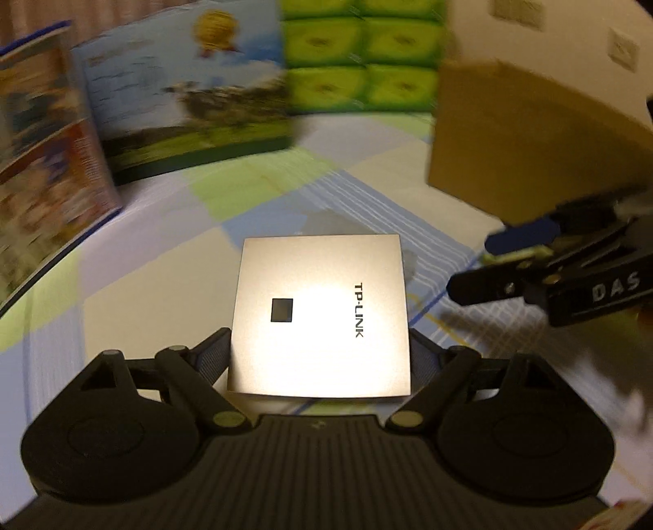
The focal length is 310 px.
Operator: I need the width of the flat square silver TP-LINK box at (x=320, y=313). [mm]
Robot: 83 mm.
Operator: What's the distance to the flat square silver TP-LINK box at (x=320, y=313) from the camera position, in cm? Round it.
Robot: 14 cm.
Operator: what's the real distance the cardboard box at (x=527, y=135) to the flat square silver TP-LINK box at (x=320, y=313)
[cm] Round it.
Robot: 21 cm.
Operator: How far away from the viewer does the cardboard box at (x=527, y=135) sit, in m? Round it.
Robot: 0.19 m.
